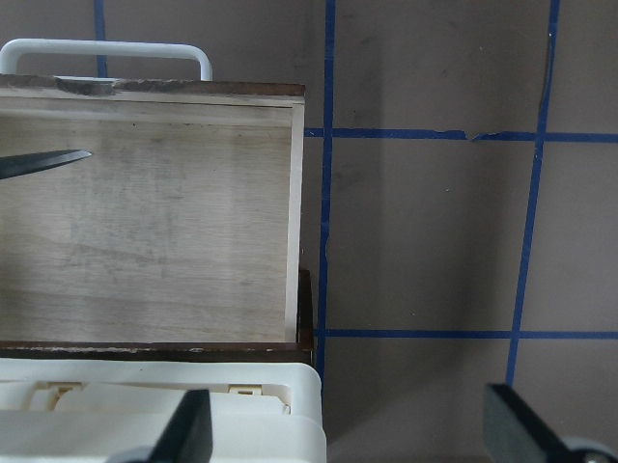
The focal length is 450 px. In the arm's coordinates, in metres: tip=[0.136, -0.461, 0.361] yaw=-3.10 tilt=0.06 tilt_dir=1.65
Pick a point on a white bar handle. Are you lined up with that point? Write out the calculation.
White bar handle: at (17, 47)
Going straight down, the gripper lands at: (321, 233)
Error right in the image ≈ -0.238 m
Error up in the image ≈ 0.176 m
Image right, in the arm's axes = (cos(yaw), sin(yaw)) = (cos(-3.10), sin(-3.10)) = (-0.999, -0.042)
Image up, in the arm's axes = (-sin(yaw), cos(yaw)) = (0.042, -0.999)
Move = error right × image right + error up × image up = -0.238 × (-0.999, -0.042) + 0.176 × (0.042, -0.999) = (0.245, -0.166) m
Goal = tip + move = (0.136, -0.461) + (0.245, -0.166) = (0.381, -0.627) m
Distance to move = √(0.245² + (-0.166)²) = 0.296 m
Lined up (within 0.02 m)? 0.296 ≥ 0.02, so no
